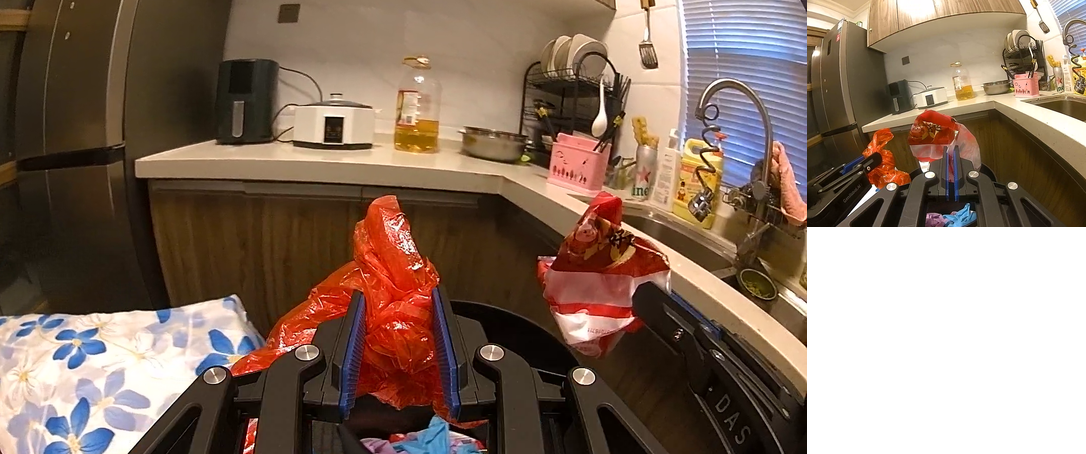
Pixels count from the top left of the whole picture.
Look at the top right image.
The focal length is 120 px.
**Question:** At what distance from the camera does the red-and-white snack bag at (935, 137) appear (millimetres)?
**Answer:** 137 millimeters.

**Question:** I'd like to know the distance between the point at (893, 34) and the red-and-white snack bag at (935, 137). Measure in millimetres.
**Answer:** 1140 millimeters.

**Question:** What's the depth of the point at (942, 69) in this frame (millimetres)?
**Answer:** 1230 millimeters.

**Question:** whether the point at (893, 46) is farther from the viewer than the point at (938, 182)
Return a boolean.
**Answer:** True

